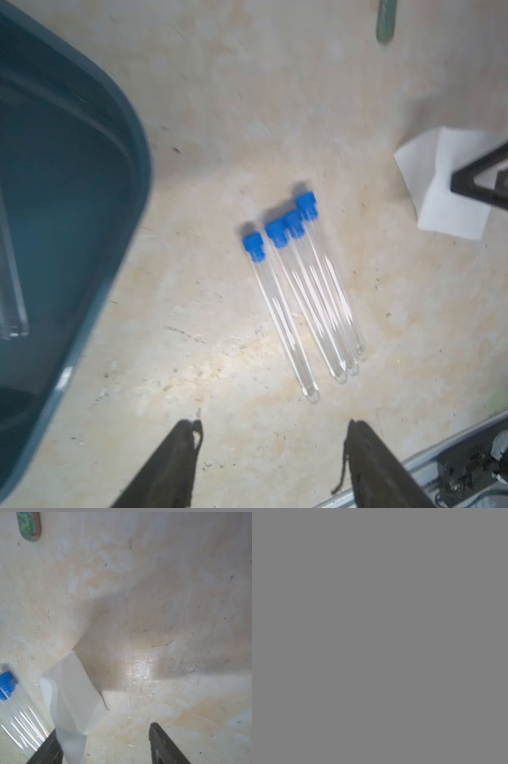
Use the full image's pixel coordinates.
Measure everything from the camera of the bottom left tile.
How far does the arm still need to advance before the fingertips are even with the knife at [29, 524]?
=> 53 mm
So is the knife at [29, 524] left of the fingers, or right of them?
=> left
